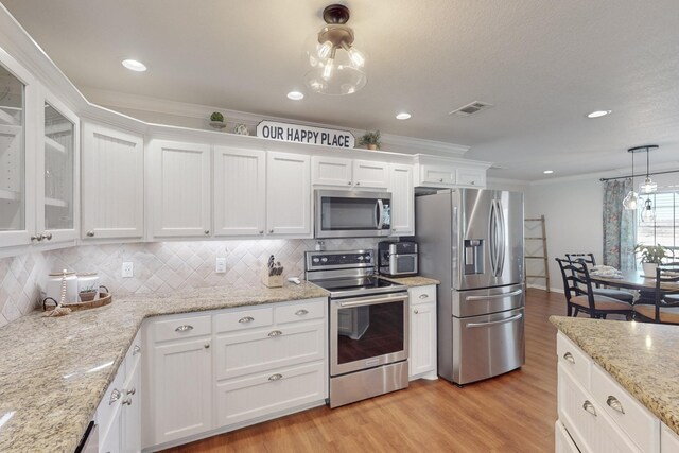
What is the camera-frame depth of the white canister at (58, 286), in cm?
195.7
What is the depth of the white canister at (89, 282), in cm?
207.0
